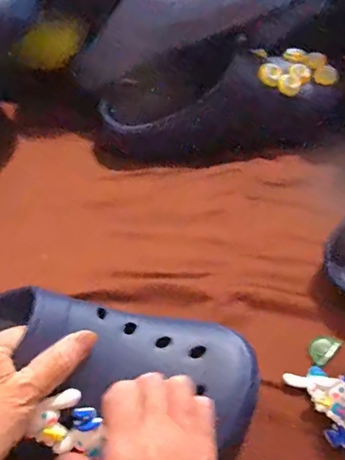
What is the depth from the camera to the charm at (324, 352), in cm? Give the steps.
Edges: (307, 347), (341, 347)
Physical size parallel to the image plane ≈ 2.9 cm
Size in the image = 341 - 307 = 34 px
Focal length ≈ 480 px
Distance from the camera = focal length × physical size / size in the image = 480 × 2.9 / 34 = 40.9 cm
